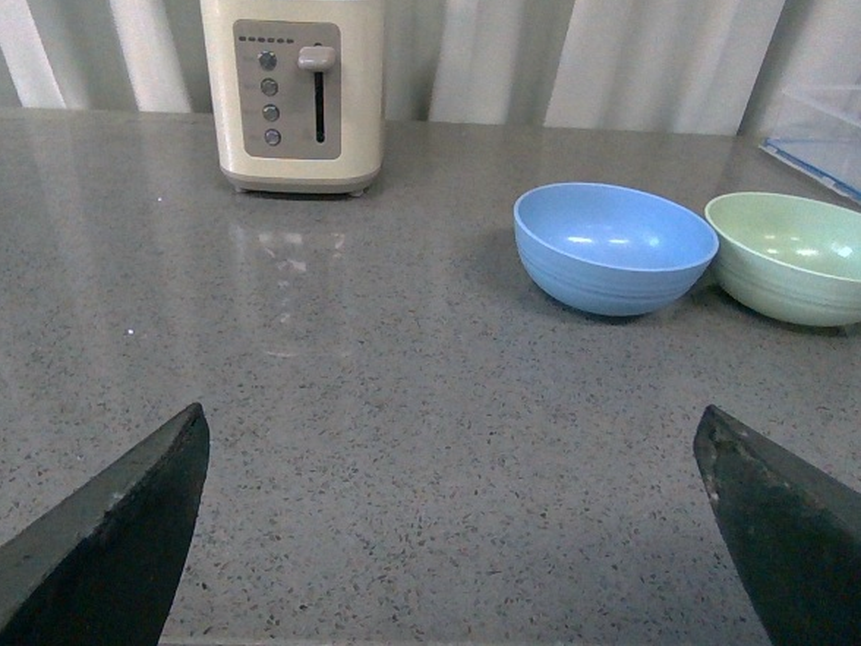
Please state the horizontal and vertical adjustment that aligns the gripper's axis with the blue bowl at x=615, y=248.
right: 0.16 metres / down: 0.12 metres
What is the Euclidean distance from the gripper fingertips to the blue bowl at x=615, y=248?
0.39 metres
